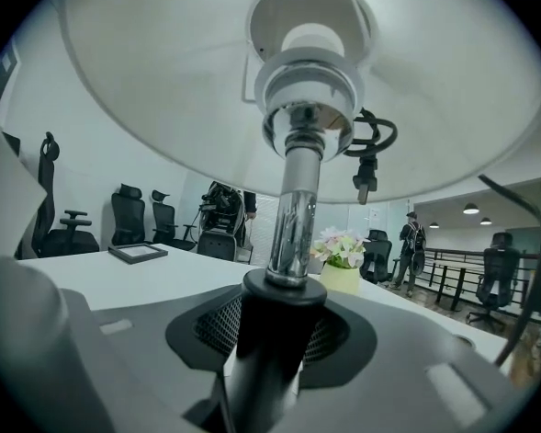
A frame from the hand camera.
Input: What distance separates pixel (x=189, y=233) from the camera?
[1] 2.3 meters
[2] 1.3 meters
Output: [1] 2.3 meters
Input: What's the distance to pixel (x=180, y=181) from the camera position?
[1] 6.7 meters
[2] 4.0 meters
[3] 2.4 meters
Output: [3] 2.4 meters
Input: Check which of pixel (x=330, y=213) and pixel (x=159, y=238) is farther from the camera.
[1] pixel (x=159, y=238)
[2] pixel (x=330, y=213)
Output: [2] pixel (x=330, y=213)
Input: How much extra depth does pixel (x=182, y=201) have over pixel (x=164, y=202)?
[1] 0.3 meters
[2] 0.2 meters
Output: [1] 0.3 meters
Input: Looking at this photo, what's the depth of pixel (x=360, y=230)?
[1] 2.4 meters
[2] 0.4 meters
[3] 0.7 meters
[4] 1.3 meters
Output: [1] 2.4 meters
Input: Tell me the distance between pixel (x=330, y=213) and pixel (x=182, y=201).
[1] 1.5 meters
[2] 0.8 meters
[3] 2.8 meters
Output: [3] 2.8 meters
